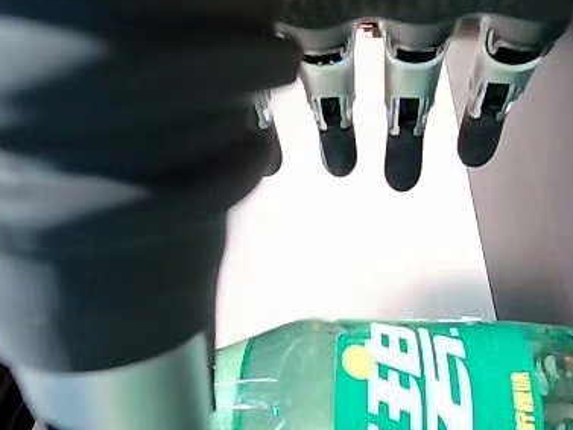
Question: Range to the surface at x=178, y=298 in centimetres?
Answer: approximately 6.4 cm

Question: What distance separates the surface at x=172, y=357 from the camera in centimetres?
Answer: approximately 6.8 cm

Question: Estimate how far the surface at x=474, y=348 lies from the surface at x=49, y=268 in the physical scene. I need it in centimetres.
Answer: approximately 12.0 cm

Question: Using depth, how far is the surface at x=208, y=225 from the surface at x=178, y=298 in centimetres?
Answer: approximately 1.1 cm

